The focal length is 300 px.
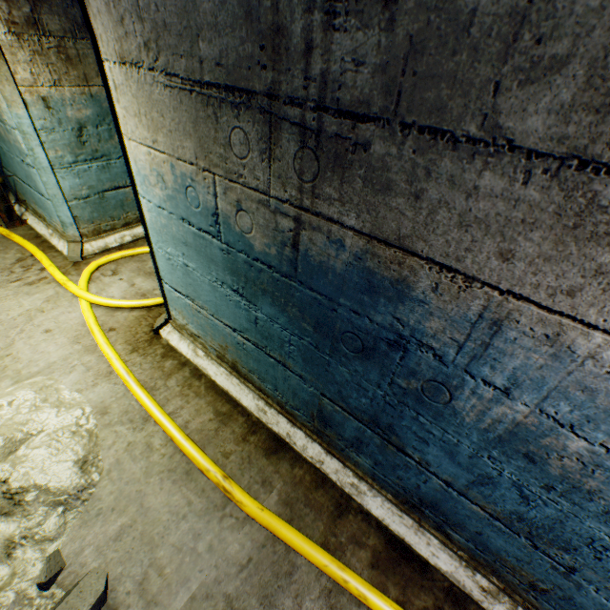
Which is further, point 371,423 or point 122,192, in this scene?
point 122,192

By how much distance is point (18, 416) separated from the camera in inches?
76.4

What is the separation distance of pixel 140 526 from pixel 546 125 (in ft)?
7.71

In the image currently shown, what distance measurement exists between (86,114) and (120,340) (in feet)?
7.43

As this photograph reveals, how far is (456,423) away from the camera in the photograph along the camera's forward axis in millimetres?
1180

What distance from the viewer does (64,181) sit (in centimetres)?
309

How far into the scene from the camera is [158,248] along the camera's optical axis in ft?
6.85

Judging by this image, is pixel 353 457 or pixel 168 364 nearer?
pixel 353 457

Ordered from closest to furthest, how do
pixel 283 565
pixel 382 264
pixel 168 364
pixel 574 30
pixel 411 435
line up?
pixel 574 30 < pixel 382 264 < pixel 411 435 < pixel 283 565 < pixel 168 364

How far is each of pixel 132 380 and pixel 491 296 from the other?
236 centimetres

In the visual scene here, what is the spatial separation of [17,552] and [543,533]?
2.38 m

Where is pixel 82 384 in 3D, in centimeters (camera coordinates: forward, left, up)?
(228, 167, -60)

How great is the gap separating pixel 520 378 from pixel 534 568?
101cm

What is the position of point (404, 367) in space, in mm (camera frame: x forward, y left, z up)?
(1207, -394, -247)

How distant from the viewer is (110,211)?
355 centimetres

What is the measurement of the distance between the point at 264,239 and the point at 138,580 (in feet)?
5.81

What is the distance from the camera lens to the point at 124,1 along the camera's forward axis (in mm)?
1199

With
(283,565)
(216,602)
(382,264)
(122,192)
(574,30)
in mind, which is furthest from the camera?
(122,192)

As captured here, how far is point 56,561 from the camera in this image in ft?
4.94

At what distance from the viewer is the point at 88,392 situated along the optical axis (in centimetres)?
224

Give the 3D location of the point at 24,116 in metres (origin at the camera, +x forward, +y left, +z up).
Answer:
(2.67, 2.46, 1.65)

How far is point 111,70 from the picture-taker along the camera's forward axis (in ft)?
4.84

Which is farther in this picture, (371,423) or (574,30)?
(371,423)
